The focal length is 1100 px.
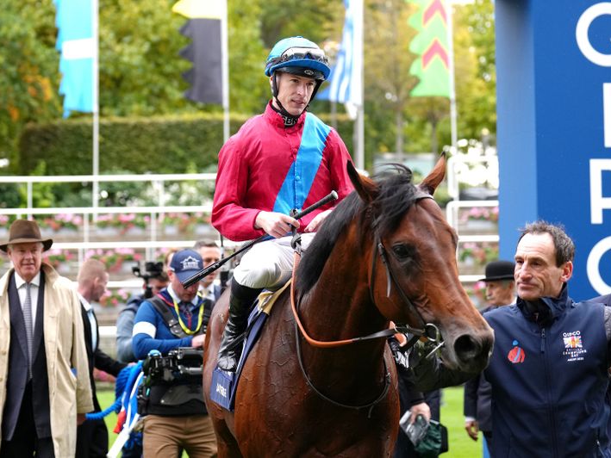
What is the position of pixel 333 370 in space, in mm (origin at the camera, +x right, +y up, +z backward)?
(116, -595, -4620)

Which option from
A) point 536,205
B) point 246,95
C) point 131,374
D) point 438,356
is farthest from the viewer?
point 246,95

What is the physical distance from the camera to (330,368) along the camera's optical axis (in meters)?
4.63

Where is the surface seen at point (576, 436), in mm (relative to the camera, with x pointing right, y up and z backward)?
(1113, -850, -4497)

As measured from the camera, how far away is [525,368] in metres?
4.64

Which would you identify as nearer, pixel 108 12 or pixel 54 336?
pixel 54 336

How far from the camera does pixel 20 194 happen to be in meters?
25.1

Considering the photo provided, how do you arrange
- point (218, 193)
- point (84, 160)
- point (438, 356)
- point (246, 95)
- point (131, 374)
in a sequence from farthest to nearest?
point (246, 95), point (84, 160), point (131, 374), point (218, 193), point (438, 356)

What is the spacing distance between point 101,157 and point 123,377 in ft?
71.6

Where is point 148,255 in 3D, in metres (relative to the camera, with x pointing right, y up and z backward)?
(-2.70, -0.45, -18.99)

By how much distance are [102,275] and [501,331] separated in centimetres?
530

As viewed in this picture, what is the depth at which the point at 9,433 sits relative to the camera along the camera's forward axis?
703cm

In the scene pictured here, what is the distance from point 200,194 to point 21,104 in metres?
8.90

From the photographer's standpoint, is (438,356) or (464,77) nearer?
(438,356)

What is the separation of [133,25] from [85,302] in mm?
26428

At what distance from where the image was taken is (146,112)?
33.6 m

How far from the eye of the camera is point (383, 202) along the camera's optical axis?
424 cm

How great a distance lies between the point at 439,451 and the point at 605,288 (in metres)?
1.62

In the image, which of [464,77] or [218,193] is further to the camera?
[464,77]

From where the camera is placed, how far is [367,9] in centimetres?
4193

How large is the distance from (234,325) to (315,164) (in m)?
0.89

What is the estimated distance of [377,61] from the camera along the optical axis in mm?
40117

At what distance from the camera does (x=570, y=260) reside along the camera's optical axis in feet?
15.9
